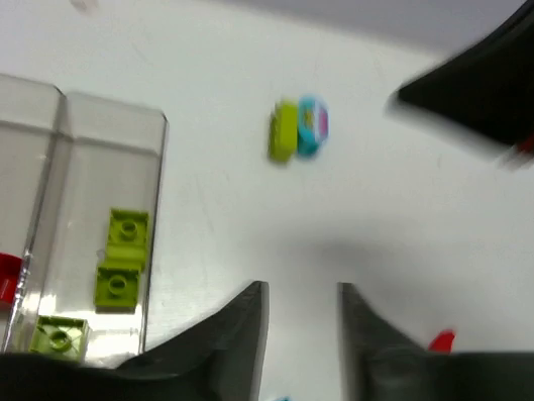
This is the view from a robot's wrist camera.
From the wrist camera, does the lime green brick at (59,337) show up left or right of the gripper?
left
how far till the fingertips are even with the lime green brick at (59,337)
4.7 cm
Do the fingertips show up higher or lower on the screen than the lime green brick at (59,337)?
higher
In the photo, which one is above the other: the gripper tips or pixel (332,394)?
the gripper tips
